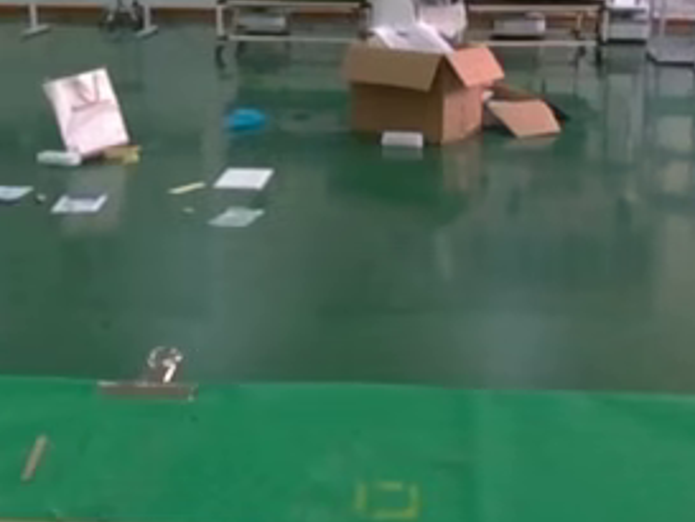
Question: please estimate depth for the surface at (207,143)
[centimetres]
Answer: 465 centimeters

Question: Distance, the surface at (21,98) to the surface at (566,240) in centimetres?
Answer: 306 centimeters

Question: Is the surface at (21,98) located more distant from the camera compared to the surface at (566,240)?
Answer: yep

